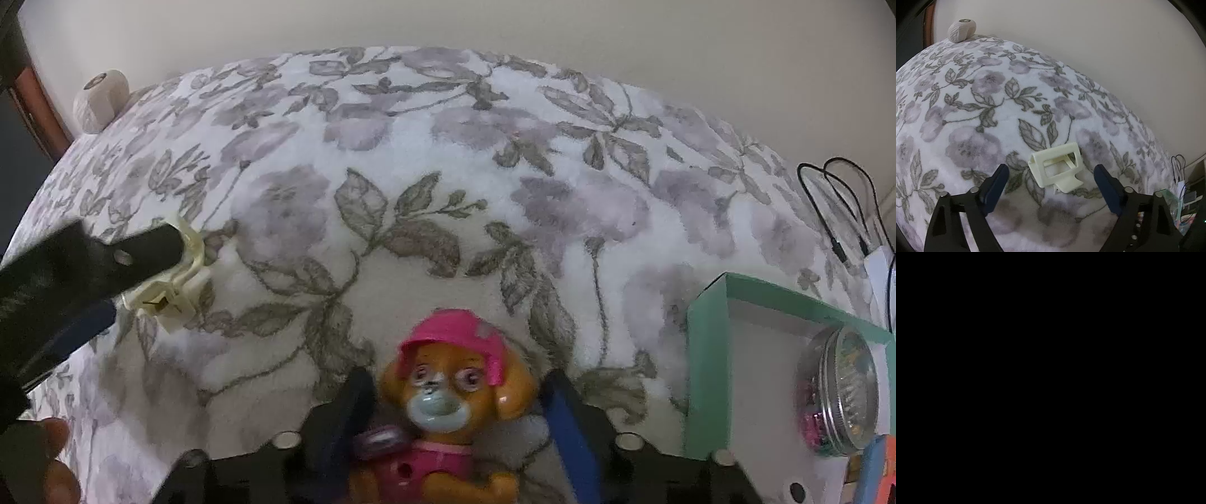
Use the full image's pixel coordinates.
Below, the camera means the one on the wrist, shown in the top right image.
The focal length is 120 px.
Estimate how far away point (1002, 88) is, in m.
0.174
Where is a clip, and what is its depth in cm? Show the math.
Position in the image: (1057, 168)
Opposite edges: (1033, 177), (1083, 163)
Size in the image = √((1083 − 1033)² + (177 − 163)²) = 52 px
Actual size ≈ 5.6 cm
Depth = focal length × actual size / size in the image = 120 × 5.6 / 52 = 12.9 cm
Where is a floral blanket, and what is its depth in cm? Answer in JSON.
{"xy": [977, 108], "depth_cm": 14.2}
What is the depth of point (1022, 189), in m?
0.113
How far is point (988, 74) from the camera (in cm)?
18.2
